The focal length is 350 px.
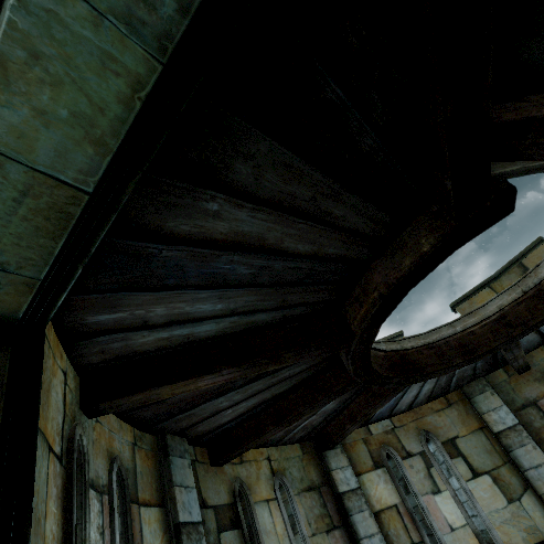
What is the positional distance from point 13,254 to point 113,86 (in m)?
0.76

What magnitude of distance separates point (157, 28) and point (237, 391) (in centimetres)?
371

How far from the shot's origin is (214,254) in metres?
2.46

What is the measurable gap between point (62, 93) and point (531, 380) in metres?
8.68

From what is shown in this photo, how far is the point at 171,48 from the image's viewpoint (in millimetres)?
1088

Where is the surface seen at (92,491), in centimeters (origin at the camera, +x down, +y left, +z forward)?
(172, 140, 258)

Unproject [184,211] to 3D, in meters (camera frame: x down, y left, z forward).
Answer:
(-0.35, 0.53, 2.14)

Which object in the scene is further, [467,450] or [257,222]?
[467,450]

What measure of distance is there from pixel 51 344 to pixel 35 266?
1135 mm

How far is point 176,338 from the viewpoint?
9.76ft

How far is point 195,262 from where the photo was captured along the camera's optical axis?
2448 millimetres

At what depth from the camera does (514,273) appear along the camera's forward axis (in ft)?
25.6

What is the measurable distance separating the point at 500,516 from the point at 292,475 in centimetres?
377

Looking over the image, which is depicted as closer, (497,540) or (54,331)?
(54,331)

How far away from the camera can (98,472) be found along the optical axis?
2808 millimetres

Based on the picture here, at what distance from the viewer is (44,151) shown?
45.3 inches

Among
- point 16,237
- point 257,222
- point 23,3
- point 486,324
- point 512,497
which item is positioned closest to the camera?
point 23,3

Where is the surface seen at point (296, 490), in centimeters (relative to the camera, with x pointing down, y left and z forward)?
(376, -41, 579)

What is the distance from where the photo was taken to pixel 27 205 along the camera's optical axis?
1.25 meters

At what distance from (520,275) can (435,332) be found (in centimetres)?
355

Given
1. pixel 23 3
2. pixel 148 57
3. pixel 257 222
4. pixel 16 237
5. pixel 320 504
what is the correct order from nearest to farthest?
pixel 23 3, pixel 148 57, pixel 16 237, pixel 257 222, pixel 320 504

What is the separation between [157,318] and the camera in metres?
2.72

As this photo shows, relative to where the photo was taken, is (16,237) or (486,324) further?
(486,324)
